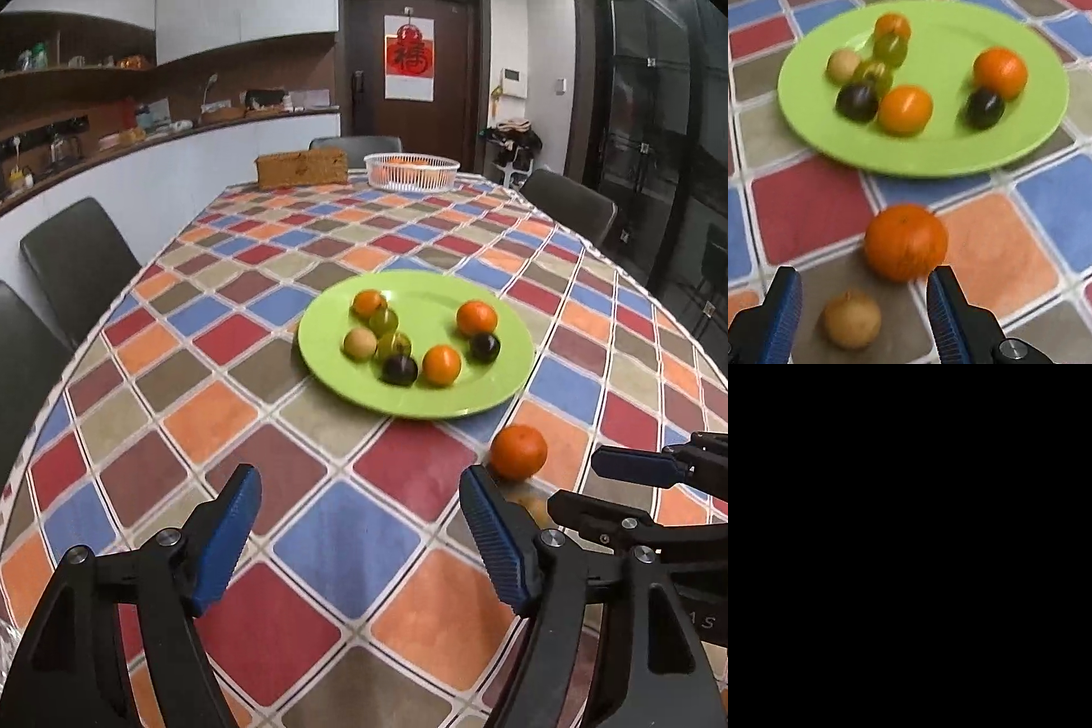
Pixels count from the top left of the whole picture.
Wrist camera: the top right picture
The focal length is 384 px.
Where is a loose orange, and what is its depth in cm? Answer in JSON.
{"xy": [905, 242], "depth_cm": 17.1}
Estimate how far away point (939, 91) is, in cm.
27.5
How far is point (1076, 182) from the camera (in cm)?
21.6
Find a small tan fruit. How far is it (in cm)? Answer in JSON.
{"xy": [851, 319], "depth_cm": 15.9}
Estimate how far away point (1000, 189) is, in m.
0.220
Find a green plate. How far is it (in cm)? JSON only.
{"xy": [1038, 93], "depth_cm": 24.9}
